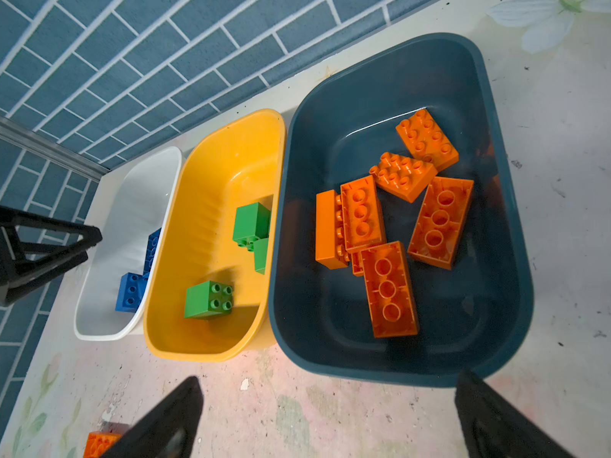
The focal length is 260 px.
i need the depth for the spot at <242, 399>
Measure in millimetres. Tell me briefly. Roughly 258 millimetres.
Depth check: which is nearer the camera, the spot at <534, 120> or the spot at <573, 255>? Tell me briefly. That would be the spot at <573, 255>.
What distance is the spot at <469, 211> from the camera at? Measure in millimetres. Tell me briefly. I'd estimate 200 millimetres.
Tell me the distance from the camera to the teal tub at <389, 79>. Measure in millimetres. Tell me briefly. About 241 millimetres.
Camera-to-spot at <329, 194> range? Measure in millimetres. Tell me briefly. Close to 245 millimetres.
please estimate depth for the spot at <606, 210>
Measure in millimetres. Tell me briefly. Close to 157 millimetres.
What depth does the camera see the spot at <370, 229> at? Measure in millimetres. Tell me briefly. It's about 217 millimetres away.
